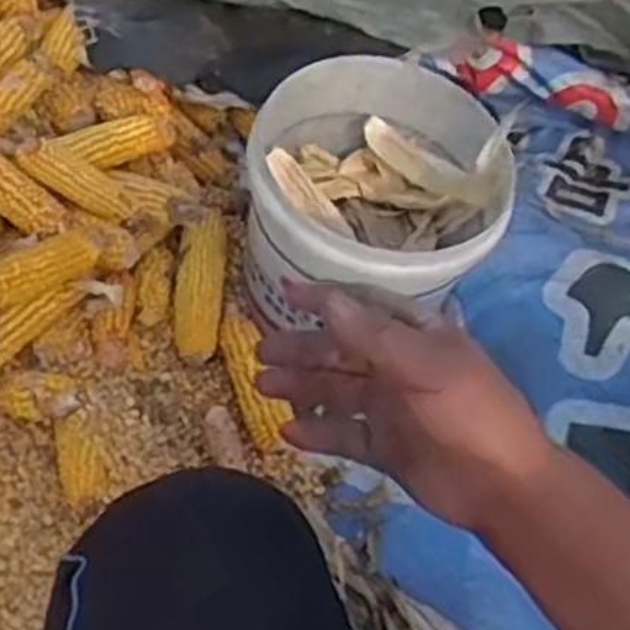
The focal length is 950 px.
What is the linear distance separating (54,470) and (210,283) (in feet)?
0.873

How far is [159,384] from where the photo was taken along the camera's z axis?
1051mm

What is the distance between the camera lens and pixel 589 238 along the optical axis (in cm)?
123.2

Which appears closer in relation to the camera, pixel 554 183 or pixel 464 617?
pixel 464 617

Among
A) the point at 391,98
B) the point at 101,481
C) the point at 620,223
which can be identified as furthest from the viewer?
the point at 620,223

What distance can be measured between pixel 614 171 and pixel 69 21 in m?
0.716

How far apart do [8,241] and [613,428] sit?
697 mm

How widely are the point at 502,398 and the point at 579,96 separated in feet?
2.626

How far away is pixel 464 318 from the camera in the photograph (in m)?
1.133

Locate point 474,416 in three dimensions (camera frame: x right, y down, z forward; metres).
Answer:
(0.068, 0.043, 0.411)

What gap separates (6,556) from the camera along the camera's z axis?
2.915 feet

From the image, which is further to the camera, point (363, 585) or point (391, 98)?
point (391, 98)

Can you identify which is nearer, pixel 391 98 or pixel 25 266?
pixel 25 266

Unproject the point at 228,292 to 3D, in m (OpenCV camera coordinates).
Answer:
(-0.101, -0.026, 1.106)

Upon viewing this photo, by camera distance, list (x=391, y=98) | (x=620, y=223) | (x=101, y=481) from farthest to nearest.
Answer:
(x=620, y=223)
(x=391, y=98)
(x=101, y=481)

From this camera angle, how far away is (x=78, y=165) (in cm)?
99.0

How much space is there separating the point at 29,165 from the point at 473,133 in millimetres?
469

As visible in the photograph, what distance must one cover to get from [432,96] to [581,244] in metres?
0.317

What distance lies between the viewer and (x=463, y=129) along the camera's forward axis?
1.016 meters

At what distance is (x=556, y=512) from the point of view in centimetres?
41.2

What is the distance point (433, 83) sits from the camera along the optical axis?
99.1 centimetres

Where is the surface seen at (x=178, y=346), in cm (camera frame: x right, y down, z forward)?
(-15.3, 3.5, 106.5)

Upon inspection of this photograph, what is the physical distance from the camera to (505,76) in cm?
113.6
